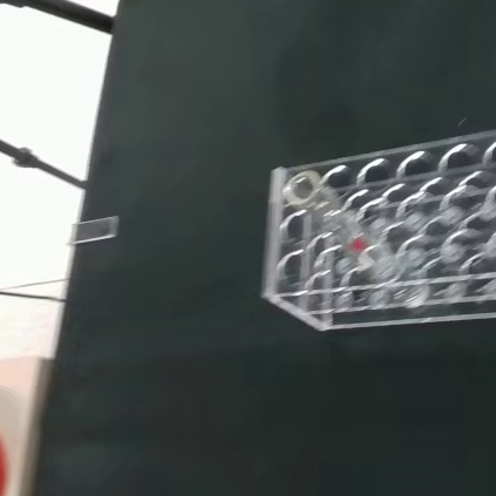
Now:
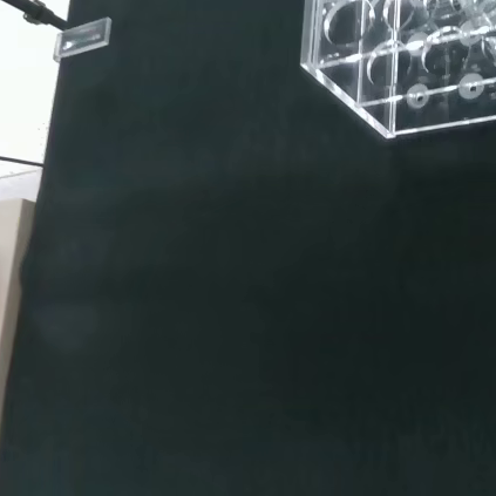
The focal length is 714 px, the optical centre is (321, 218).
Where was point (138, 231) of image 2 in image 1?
[137, 390]
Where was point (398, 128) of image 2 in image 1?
[329, 325]
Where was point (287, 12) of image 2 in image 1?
[254, 230]
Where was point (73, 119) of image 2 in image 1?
[86, 296]
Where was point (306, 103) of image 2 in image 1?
[266, 300]
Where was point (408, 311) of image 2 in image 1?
[335, 460]
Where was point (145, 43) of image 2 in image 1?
[146, 241]
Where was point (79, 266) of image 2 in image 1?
[88, 416]
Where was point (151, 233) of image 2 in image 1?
[147, 392]
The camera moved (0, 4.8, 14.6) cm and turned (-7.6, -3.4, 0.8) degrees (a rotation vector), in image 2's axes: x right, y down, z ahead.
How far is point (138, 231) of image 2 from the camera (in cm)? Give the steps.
Match in image 1: (137, 390)
Lens distortion: small
Corrected for the turn = (137, 390) rotated by (7.6, 3.4, -0.8) degrees = (187, 293)
Shift in y = 293 - 231 = 62 px
Pixels from centre = 293 - 218 = 75 px
Depth = (focal length * move down - pixels from centre * move ahead) / shift = (714 * 4.8 - 75 * 14.6) / 62 = (3427.2 - 1095) / 62 = 2332.2 / 62 = 37.6 cm
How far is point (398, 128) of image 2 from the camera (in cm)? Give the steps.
Match in image 1: (329, 325)
Lens distortion: small
Corrected for the turn = (329, 325) rotated by (7.6, 3.4, -0.8) degrees = (372, 229)
Shift in y = 229 - 128 = 101 px
Pixels from centre = 229 - 218 = 11 px
Depth = (focal length * move down - pixels from centre * move ahead) / shift = (714 * 4.8 - 11 * 14.6) / 101 = (3427.2 - 160.6) / 101 = 3266.6 / 101 = 32.3 cm
